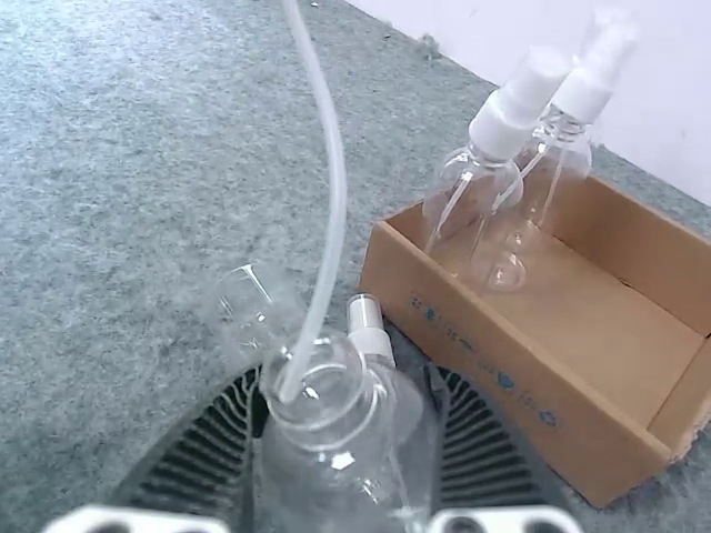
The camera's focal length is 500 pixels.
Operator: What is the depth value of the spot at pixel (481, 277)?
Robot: I'd estimate 0.309 m.
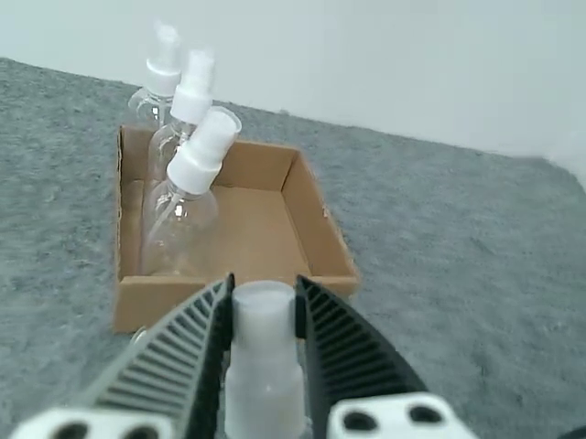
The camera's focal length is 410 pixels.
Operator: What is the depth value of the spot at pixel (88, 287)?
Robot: I'd estimate 0.266 m.
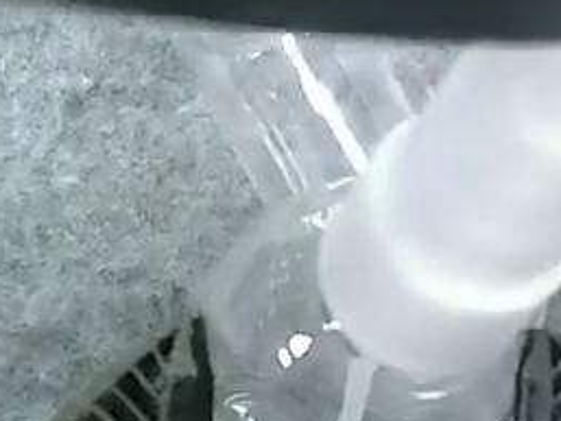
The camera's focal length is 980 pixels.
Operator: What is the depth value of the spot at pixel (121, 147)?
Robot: I'd estimate 0.223 m.
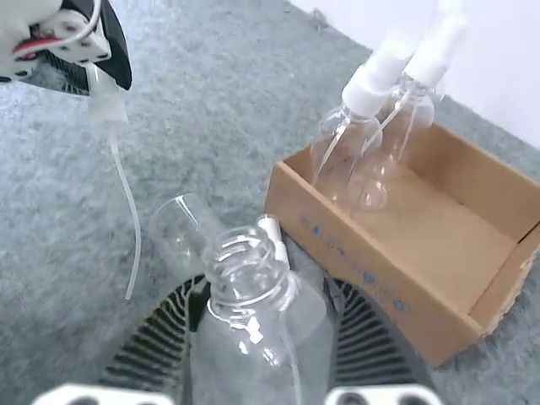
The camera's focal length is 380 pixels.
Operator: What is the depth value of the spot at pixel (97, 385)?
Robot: I'd estimate 0.075 m.
